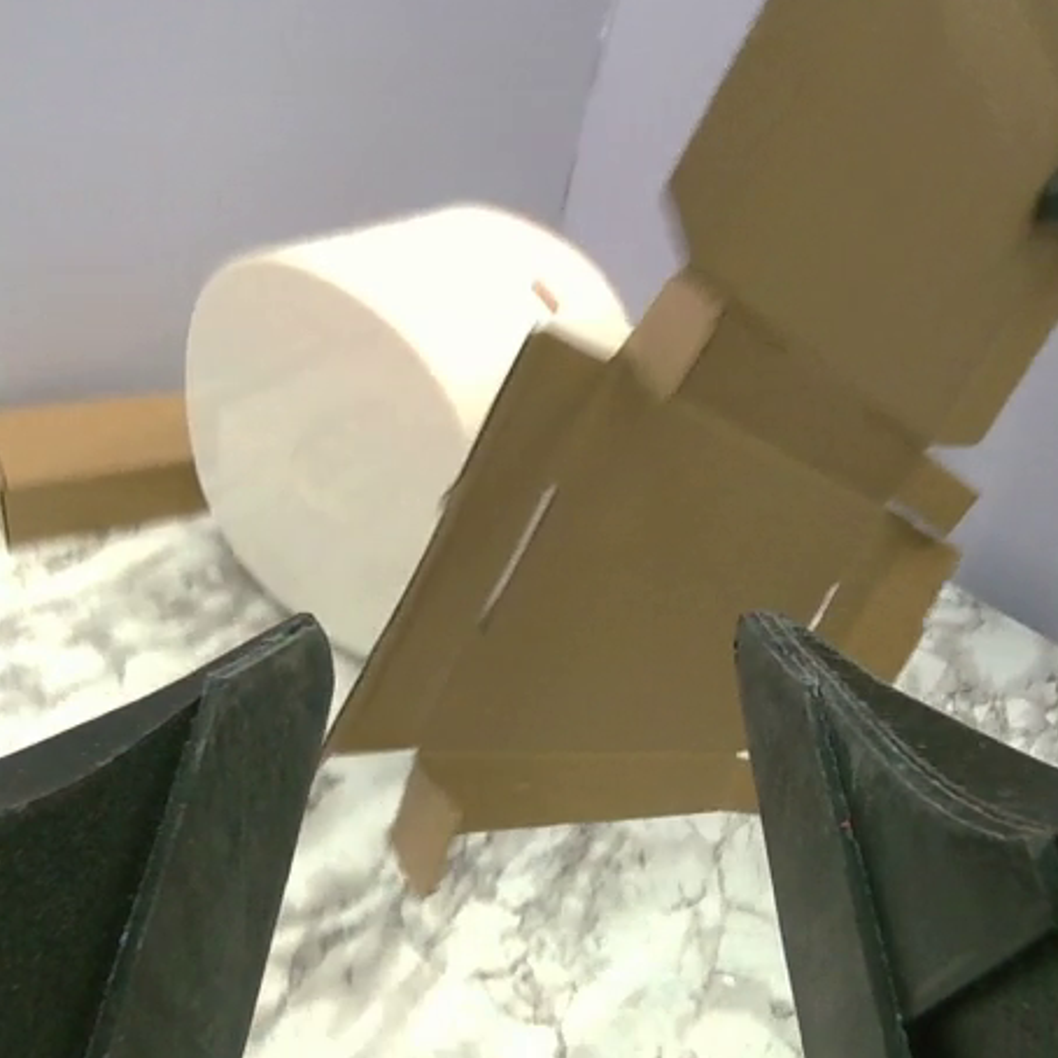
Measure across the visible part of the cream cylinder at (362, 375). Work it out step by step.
True span ≈ 26.9 cm
Edges: (227, 540), (498, 211)
Span in pixels = √((498 - 227)² + (540 - 211)²) = 426 px
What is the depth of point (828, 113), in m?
0.242
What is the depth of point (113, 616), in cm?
56.4
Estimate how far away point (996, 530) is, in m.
0.847
